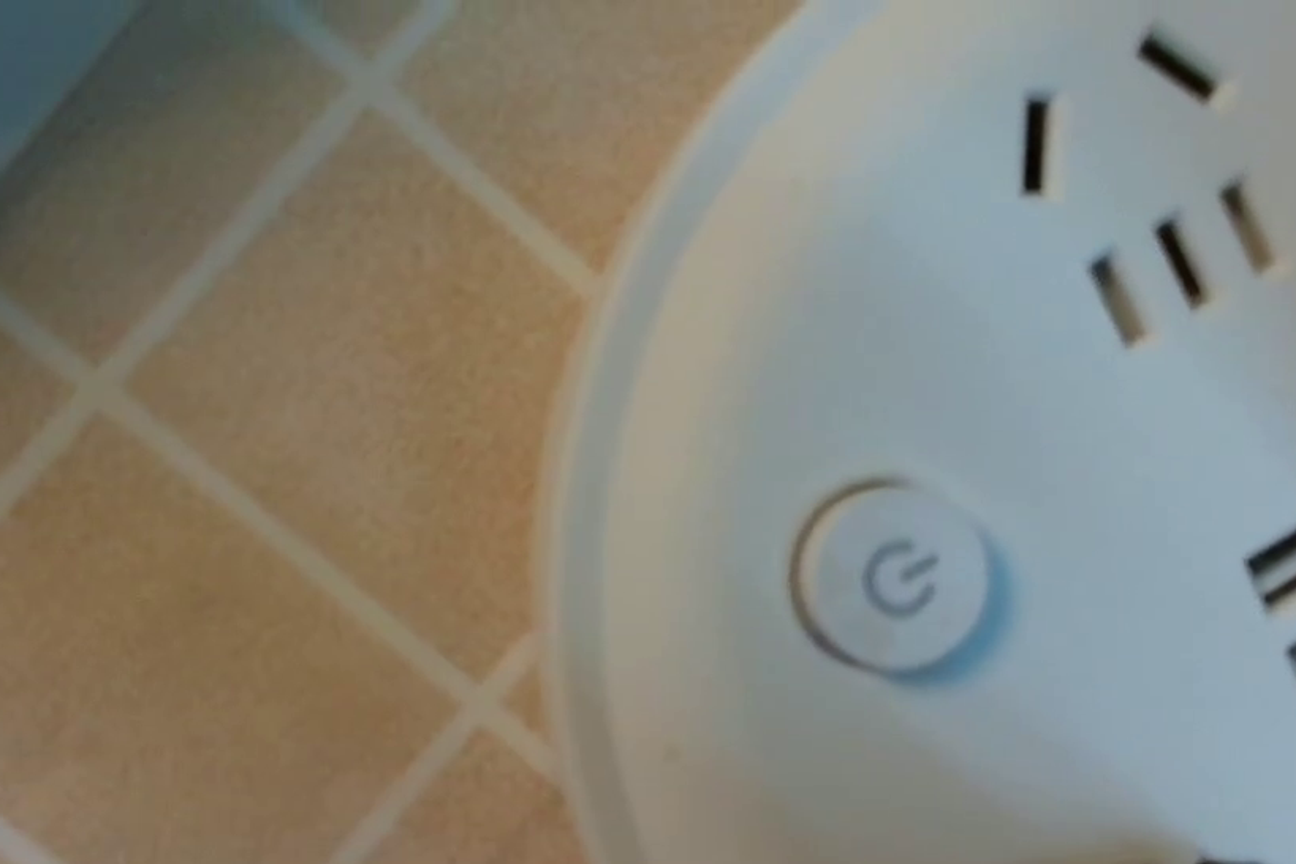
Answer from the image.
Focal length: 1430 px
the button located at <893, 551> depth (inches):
4.3
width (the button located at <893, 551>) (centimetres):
1.6
